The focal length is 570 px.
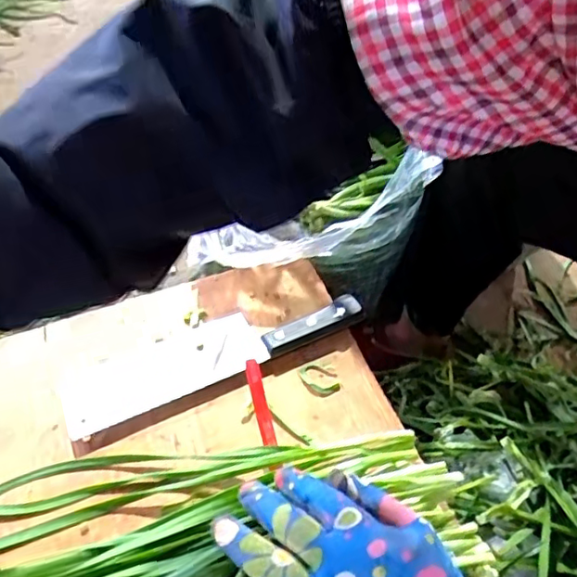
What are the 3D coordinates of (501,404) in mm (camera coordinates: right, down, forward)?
(220, 120, 585)

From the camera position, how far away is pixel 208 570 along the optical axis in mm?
326

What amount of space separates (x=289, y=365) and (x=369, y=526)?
20.7 centimetres

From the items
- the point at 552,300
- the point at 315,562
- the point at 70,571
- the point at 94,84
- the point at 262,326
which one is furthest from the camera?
the point at 552,300

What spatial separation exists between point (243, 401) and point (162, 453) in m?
0.08

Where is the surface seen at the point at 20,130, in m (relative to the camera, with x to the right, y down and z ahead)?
(-0.113, -0.067, 0.240)

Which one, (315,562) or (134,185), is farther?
(315,562)

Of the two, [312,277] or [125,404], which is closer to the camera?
[125,404]

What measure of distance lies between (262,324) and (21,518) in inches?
9.82

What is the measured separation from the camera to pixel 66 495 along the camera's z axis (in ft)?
1.42

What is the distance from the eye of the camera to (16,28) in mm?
1664

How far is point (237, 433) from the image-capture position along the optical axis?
0.47 meters

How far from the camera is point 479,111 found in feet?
0.82

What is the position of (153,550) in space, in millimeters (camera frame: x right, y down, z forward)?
(-84, 163, 352)

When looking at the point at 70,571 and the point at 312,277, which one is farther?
the point at 312,277

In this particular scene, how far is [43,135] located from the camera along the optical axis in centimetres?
23.6

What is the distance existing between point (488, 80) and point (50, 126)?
182mm

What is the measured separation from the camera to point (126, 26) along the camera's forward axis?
241 millimetres

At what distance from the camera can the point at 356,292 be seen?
678 mm

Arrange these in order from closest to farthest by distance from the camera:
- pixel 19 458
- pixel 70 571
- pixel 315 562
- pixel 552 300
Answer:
1. pixel 315 562
2. pixel 70 571
3. pixel 19 458
4. pixel 552 300

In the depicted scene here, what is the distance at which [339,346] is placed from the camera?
51.4cm

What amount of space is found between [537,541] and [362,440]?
0.20 m

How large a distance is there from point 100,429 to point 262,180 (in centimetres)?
28.2
